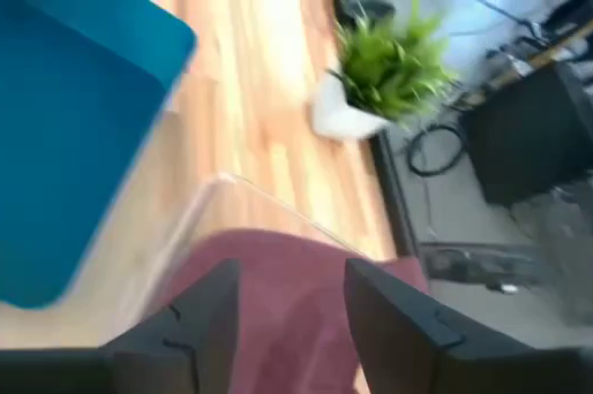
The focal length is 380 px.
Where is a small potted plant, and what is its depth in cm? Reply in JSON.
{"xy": [385, 81], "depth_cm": 36.2}
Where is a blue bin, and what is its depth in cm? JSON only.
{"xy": [35, 78], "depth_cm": 31.0}
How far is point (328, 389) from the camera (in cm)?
20.9
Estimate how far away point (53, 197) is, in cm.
28.5
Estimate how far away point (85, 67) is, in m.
0.336
